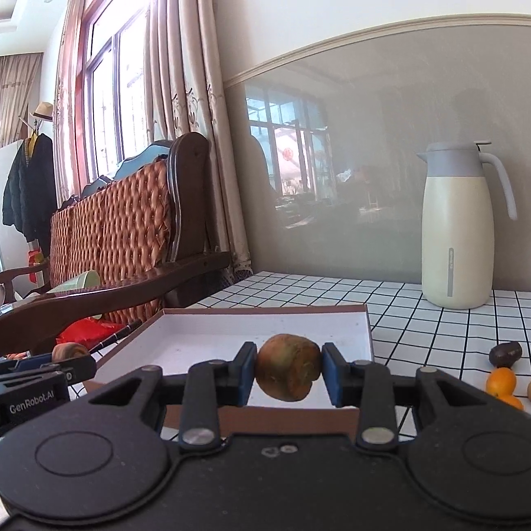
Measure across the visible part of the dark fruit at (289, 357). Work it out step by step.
Real size ≈ 2.8 cm
Opposite edges: (280, 399), (295, 335)
Apparent size = √((295 - 280)² + (399 - 335)²) = 66 px
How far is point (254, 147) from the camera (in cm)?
73.7
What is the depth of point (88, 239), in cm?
105.8
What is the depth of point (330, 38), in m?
0.53
